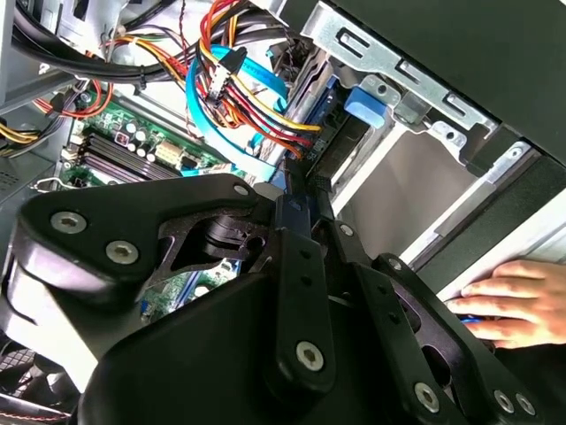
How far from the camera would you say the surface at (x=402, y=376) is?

6.8 cm

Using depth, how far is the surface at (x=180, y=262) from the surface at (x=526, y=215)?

14.3 cm

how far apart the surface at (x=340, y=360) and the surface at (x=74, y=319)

5.4 cm

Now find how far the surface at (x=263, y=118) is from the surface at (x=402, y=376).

11.4 cm

